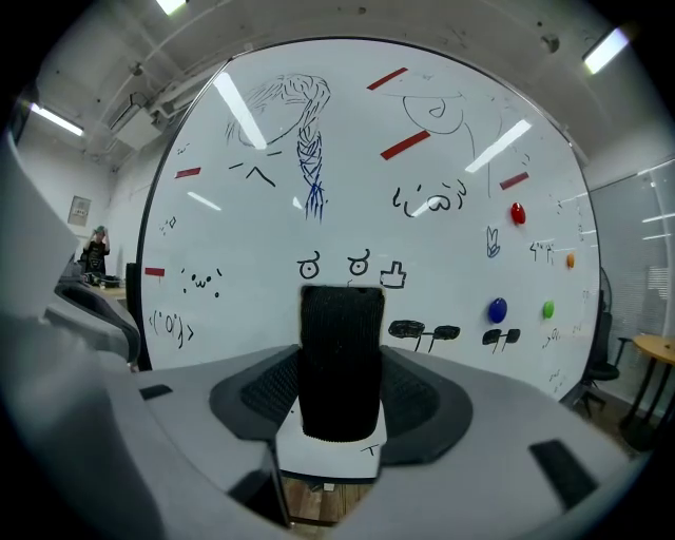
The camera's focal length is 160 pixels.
<question>Locate the eraser and estimate the distance from the camera (cm). If it isn't there, say 'skip'.</question>
<answer>(x=341, y=363), 8.1 centimeters</answer>
<question>i need the depth for the whiteboard at (x=253, y=210)
If it isn't there, say 'skip'.</question>
<answer>15.1 centimeters</answer>
